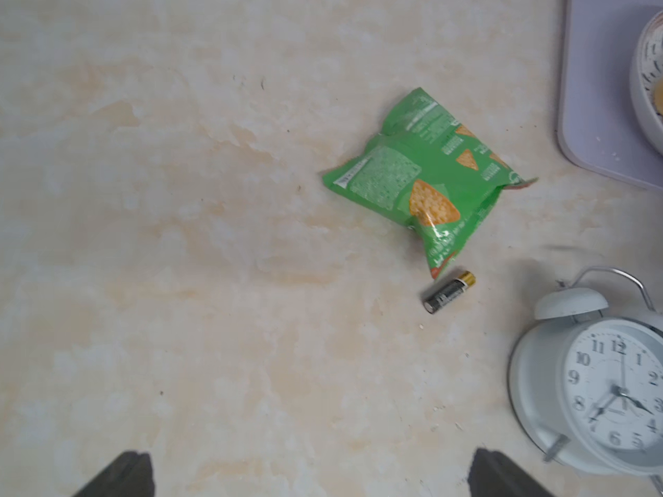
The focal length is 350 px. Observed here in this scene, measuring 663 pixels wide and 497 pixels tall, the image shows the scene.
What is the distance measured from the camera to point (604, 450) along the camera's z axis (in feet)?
0.84

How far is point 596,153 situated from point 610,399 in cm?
23.3

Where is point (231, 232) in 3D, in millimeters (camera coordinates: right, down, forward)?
(-87, -12, 295)

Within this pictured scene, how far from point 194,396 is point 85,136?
22.9 cm

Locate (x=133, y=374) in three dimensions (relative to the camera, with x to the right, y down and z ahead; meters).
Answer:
(-0.151, 0.090, 0.250)

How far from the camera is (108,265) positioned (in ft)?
0.87

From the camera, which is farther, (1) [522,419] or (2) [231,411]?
(1) [522,419]

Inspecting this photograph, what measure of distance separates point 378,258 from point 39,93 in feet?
1.09

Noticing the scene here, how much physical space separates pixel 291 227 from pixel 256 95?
12.9 cm

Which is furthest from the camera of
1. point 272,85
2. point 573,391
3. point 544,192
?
point 544,192

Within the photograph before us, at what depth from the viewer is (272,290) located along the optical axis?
28.9 cm

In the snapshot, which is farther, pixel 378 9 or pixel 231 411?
pixel 378 9

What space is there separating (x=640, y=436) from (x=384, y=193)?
0.804 ft

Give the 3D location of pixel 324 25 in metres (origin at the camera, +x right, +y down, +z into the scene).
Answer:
(-0.009, -0.216, 0.373)

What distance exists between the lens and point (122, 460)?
0.258 ft

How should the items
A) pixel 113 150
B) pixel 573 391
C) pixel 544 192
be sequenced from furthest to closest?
pixel 544 192 > pixel 113 150 > pixel 573 391

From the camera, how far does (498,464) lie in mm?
86

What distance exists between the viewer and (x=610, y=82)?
0.41 metres

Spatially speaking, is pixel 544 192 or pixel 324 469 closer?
pixel 324 469

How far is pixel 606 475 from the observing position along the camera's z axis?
30.5 centimetres

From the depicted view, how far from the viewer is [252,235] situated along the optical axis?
0.977ft

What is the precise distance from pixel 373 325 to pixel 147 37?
0.33 meters

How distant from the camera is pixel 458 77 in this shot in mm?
387
